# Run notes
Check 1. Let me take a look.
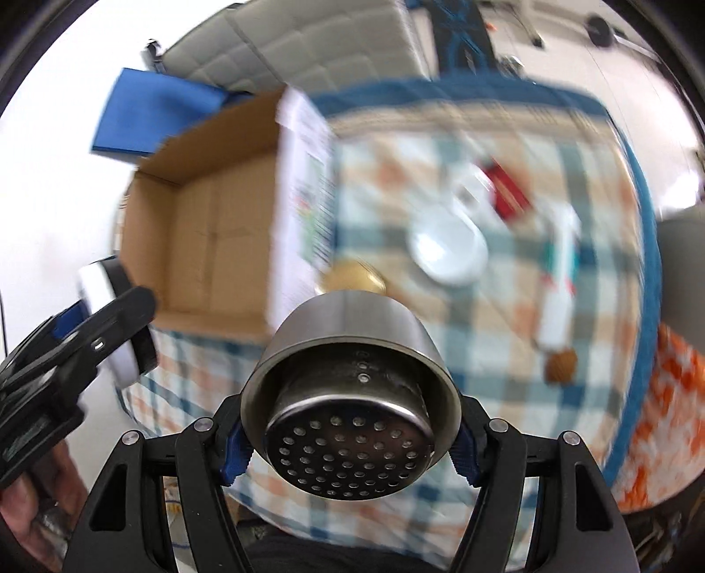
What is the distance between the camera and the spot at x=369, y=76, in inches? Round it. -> That's 22 inches.
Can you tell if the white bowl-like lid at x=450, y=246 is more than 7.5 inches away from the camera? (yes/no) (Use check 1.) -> yes
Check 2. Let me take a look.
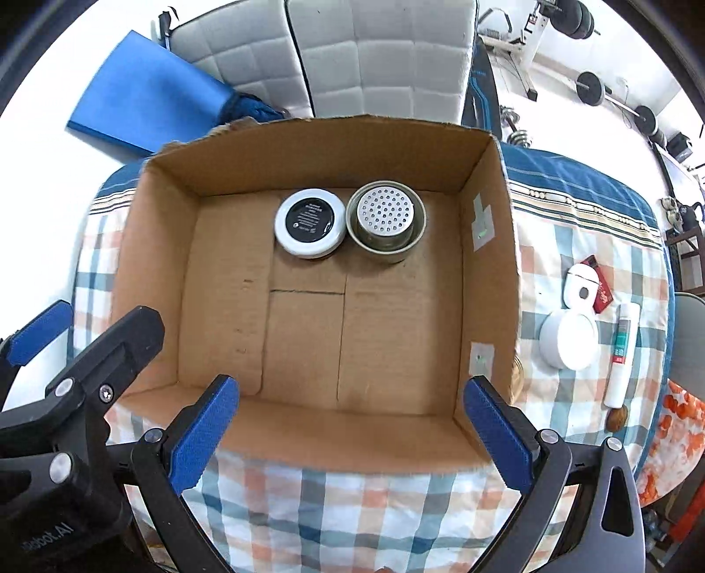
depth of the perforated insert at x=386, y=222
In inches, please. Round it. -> Roughly 8 inches from the viewpoint.
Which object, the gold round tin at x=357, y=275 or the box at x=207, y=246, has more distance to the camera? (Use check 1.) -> It's the box.
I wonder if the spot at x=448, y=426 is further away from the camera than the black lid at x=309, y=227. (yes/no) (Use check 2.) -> no
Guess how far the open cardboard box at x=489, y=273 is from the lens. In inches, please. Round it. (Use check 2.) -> Approximately 8 inches.
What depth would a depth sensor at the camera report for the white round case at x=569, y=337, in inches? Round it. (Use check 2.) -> Close to 8 inches.
